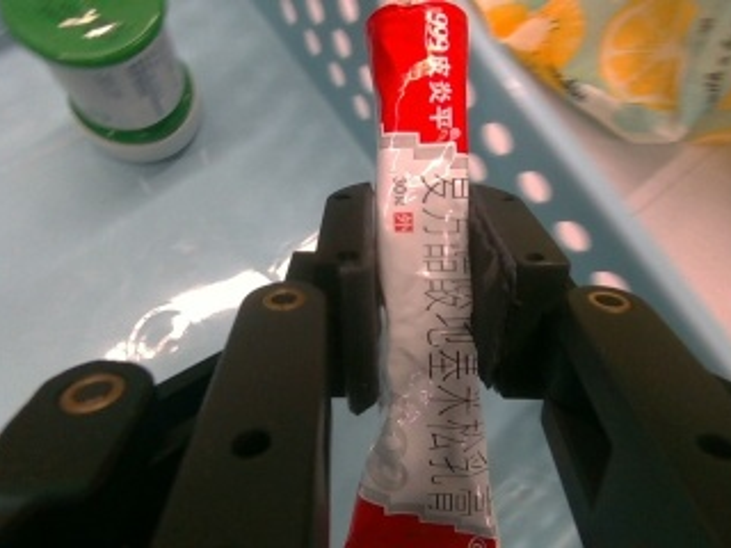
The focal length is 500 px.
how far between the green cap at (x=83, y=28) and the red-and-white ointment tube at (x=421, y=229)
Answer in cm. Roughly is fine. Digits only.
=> 10
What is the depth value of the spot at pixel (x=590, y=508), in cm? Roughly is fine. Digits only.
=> 6
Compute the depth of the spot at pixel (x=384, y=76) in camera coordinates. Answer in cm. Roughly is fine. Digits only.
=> 9
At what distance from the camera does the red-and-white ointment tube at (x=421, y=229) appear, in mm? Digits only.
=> 90
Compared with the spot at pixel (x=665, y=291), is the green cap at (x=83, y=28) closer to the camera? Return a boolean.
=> false
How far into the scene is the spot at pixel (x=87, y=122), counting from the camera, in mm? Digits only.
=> 160
